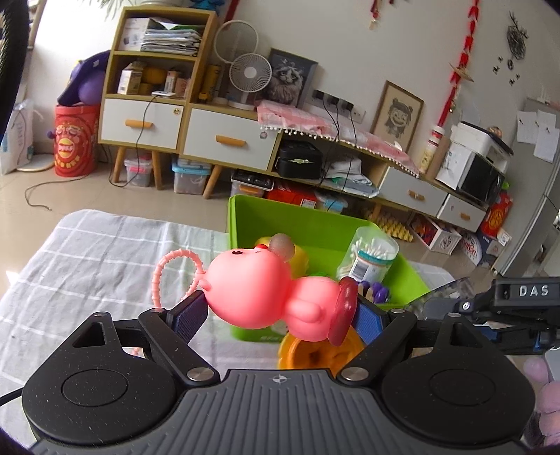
Can you tell how far the green bin @ column 315, row 223 is from the camera? Measure in millimetres. A rough figure will do. Just the number. 409
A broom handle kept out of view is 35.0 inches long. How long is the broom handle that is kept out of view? 35.0 inches
Please determine whether the point at column 464, row 84 is closer to the camera than the point at column 302, row 283. (Y/N) N.
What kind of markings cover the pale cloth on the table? The pale cloth has a faint pattern of small, light marks.
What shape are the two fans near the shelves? Round
What's the range from the camera to the spot @ column 270, row 288? Measure in millimetres. A rough figure will do. Just the number. 124
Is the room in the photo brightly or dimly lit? Brightly lit
